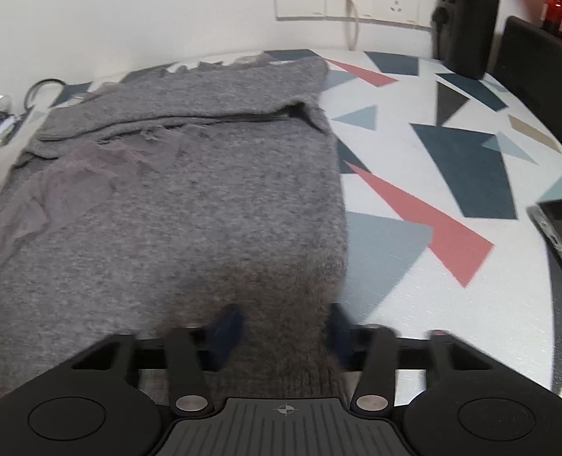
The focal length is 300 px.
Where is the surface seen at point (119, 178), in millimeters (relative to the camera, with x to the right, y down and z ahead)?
(-148, -47, 251)

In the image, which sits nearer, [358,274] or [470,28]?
[358,274]

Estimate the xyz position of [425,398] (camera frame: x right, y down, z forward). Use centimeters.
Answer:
(3.1, 3.6, 5.3)

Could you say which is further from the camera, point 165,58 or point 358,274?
point 165,58

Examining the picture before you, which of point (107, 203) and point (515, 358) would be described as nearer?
point (515, 358)

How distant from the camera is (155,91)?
1.127 feet

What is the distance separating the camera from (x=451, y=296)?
17.0 centimetres

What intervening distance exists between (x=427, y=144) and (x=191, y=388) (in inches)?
11.90

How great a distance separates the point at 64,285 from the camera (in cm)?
18.2

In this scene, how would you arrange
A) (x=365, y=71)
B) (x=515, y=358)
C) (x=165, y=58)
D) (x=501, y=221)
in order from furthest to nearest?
(x=165, y=58)
(x=365, y=71)
(x=501, y=221)
(x=515, y=358)

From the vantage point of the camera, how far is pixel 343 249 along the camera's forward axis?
0.620 feet

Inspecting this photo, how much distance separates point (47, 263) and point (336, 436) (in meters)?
0.252

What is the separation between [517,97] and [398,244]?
457 millimetres

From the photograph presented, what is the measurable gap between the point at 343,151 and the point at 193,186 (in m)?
0.136

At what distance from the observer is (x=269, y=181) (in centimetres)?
23.8

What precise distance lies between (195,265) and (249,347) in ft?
0.219

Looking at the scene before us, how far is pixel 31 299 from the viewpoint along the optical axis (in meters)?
0.174

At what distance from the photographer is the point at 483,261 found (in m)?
0.185

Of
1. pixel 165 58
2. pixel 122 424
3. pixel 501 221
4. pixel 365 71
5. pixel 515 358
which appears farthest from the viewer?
pixel 165 58

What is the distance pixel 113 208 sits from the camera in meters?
0.231

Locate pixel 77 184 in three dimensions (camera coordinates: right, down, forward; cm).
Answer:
(-19.8, -4.4, 25.0)

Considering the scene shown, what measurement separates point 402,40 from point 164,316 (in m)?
0.593

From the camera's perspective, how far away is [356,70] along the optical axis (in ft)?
1.350
